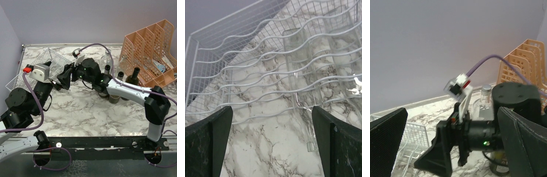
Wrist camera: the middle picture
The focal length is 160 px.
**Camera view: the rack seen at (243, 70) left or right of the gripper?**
left

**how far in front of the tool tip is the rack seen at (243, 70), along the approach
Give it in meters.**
0.264 m

